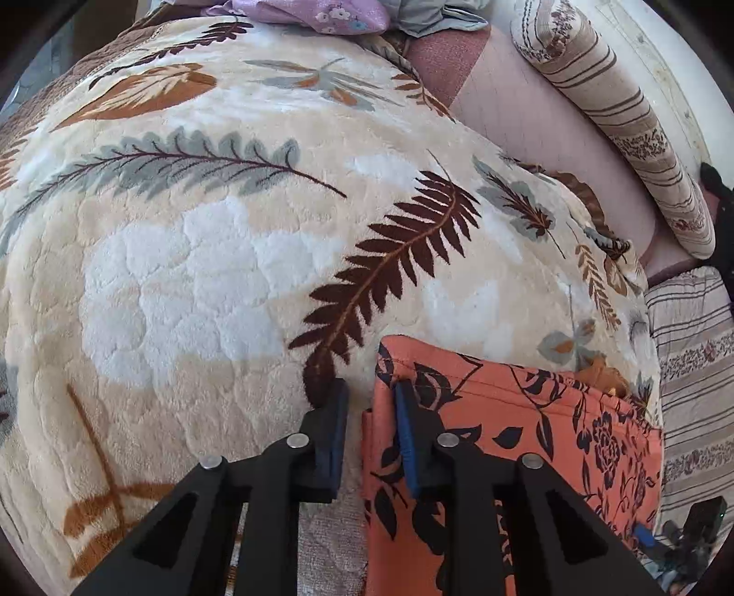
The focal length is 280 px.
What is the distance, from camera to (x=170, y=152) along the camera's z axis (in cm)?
12.1

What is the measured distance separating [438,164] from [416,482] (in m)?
0.248

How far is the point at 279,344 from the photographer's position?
0.113 m

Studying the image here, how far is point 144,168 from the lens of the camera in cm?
11.0

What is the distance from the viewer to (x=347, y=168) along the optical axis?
0.168 meters

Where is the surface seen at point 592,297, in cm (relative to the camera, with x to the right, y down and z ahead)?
(29.8, -2.3, 28.5)

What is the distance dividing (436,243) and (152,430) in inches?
7.38

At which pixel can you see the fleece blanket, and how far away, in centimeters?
(206,274), 10.9 centimeters

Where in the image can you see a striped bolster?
(619, 114)

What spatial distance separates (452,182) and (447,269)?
0.337ft

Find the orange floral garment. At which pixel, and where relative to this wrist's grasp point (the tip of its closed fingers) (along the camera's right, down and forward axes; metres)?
[504,440], offset (0.072, 0.030, -0.007)

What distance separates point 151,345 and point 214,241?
0.185 ft

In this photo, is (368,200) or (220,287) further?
(368,200)

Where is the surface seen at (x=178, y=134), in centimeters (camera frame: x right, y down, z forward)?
(-12.5, -12.0, 12.7)

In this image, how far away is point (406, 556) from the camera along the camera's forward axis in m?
0.077

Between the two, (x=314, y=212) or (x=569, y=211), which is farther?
(x=569, y=211)

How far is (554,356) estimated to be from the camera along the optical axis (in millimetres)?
197

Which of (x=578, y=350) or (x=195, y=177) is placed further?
(x=578, y=350)

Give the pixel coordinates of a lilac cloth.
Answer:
(320, 11)

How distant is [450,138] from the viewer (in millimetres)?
273

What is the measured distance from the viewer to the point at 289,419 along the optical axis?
0.103m
